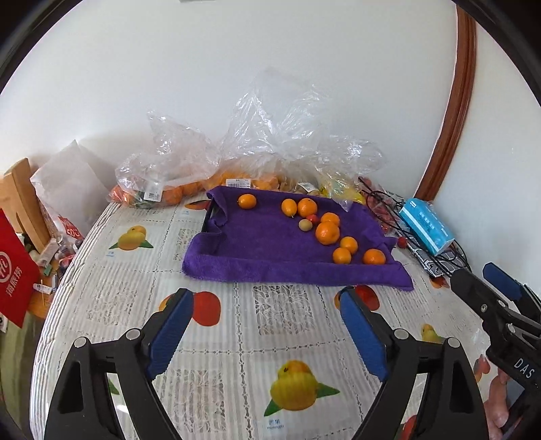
Prompt: What's the distance from my viewpoint to the spot at <407, 155>? Roughly is fine.
Response: The depth is 53 cm.

Prompt: In this picture, how far from the camera is the spot at <226, 176>? Roughly is fine.
Response: I'd say 43 cm.

Prompt: What is the depth value of the spot at <414, 136>? Roughly is fine.
Response: Approximately 48 cm.

Prompt: From the spot at <236, 368>, how far is the spot at <407, 155>? Roughly is fine.
Response: Roughly 72 cm.

Prompt: Estimate the distance that separates the spot at <226, 176> and the spot at <340, 64>. Roughly is fine.
Response: That's roughly 40 cm.

